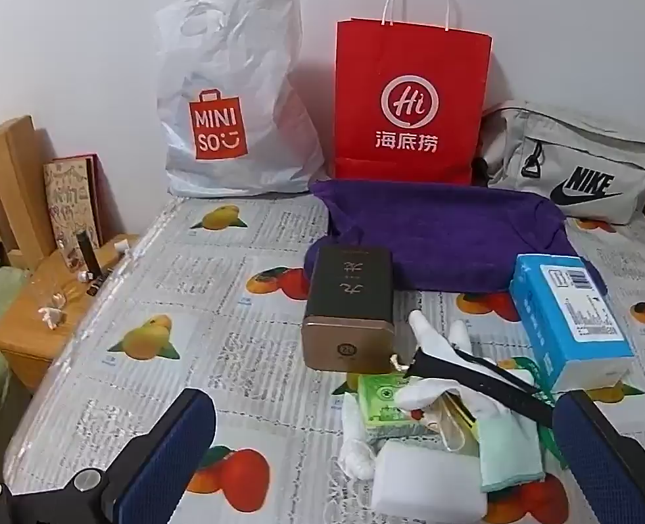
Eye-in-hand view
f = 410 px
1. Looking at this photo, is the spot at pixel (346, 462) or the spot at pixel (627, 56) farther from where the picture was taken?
The spot at pixel (627, 56)
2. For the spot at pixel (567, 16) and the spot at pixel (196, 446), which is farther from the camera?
The spot at pixel (567, 16)
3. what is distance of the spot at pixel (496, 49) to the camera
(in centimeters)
60.0cm
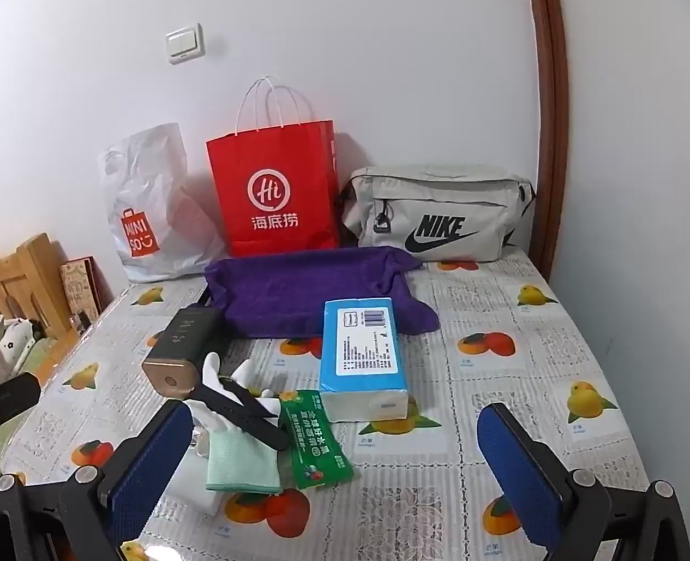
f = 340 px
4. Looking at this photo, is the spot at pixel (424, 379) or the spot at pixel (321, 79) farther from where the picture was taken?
The spot at pixel (321, 79)
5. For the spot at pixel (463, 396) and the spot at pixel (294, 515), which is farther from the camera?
The spot at pixel (463, 396)
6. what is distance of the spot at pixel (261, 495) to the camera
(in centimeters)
27.2cm
